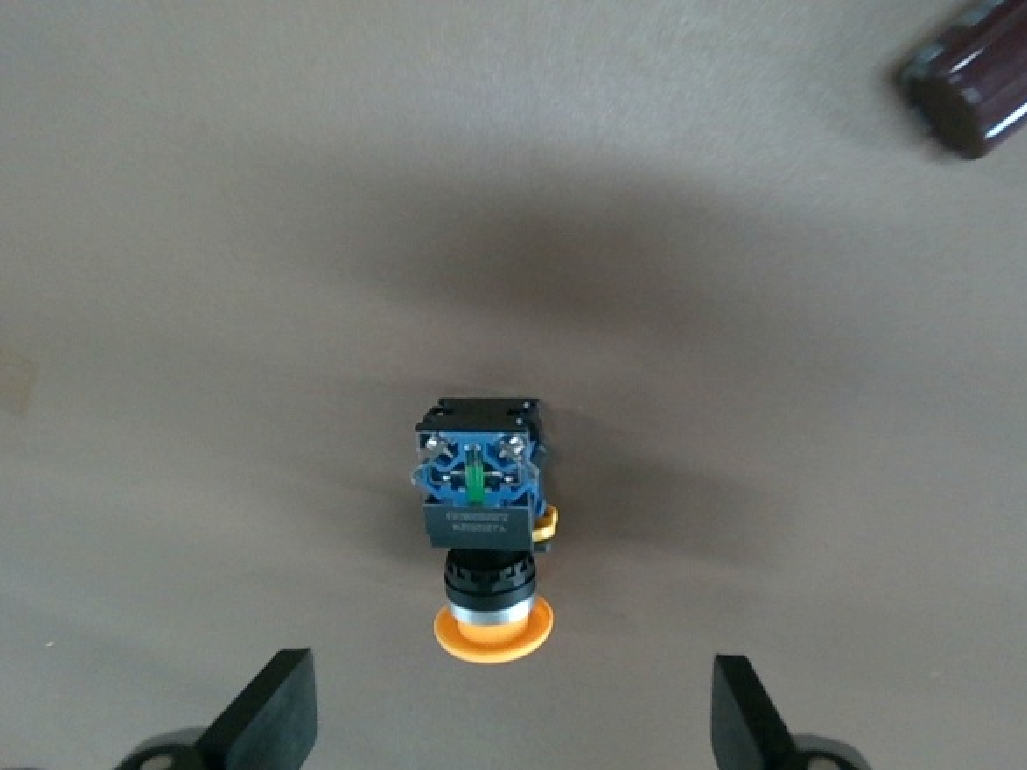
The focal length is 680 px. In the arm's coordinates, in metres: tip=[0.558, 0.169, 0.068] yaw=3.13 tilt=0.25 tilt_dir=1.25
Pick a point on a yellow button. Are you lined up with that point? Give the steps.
Yellow button: at (482, 531)
Where the gripper would land: (540, 558)
Error right in the image ≈ -0.017 m
Error up in the image ≈ 0.013 m
Image right, in the arm's axes = (cos(yaw), sin(yaw)) = (cos(3.13), sin(3.13)) = (-1.000, 0.012)
Image up, in the arm's axes = (-sin(yaw), cos(yaw)) = (-0.012, -1.000)
Move = error right × image right + error up × image up = -0.017 × (-1.000, 0.012) + 0.013 × (-0.012, -1.000) = (0.017, -0.013) m
Target = tip + move = (0.558, 0.169) + (0.017, -0.013) = (0.575, 0.156) m
Distance to move = √(0.017² + (-0.013)²) = 0.021 m
Lined up (within 0.02 m)? 0.021 ≥ 0.02, so no
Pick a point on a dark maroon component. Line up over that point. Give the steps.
Dark maroon component: at (1024, 72)
Where the gripper would land: (540, 558)
Error right in the image ≈ 0.112 m
Error up in the image ≈ 0.132 m
Image right, in the arm's axes = (cos(yaw), sin(yaw)) = (cos(3.13), sin(3.13)) = (-1.000, 0.012)
Image up, in the arm's axes = (-sin(yaw), cos(yaw)) = (-0.012, -1.000)
Move = error right × image right + error up × image up = 0.112 × (-1.000, 0.012) + 0.132 × (-0.012, -1.000) = (-0.114, -0.131) m
Target = tip + move = (0.558, 0.169) + (-0.114, -0.131) = (0.444, 0.038) m
Distance to move = √((-0.114)² + (-0.131)²) = 0.174 m
Lined up before the move (within 0.02 m)? 0.174 ≥ 0.02, so no
